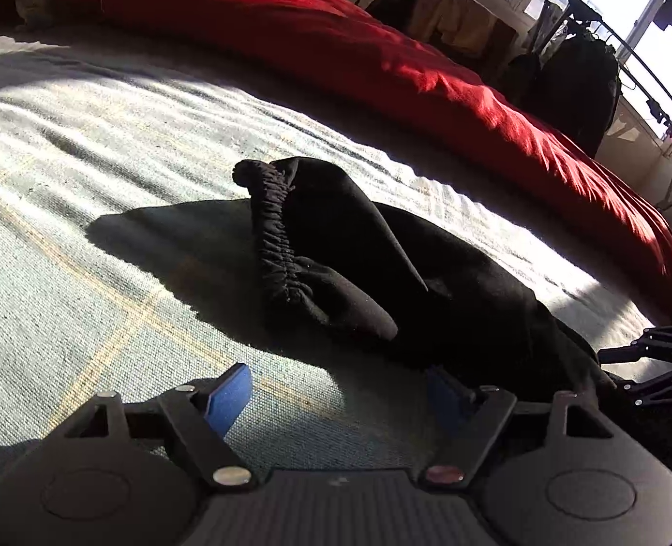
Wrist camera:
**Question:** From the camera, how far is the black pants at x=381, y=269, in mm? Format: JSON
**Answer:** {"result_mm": 196}

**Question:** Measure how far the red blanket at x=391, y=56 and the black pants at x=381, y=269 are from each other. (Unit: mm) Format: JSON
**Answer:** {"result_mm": 417}

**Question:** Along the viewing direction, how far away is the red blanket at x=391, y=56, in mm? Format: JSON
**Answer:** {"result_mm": 460}

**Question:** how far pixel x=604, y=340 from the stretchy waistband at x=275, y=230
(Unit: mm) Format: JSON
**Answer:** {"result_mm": 414}

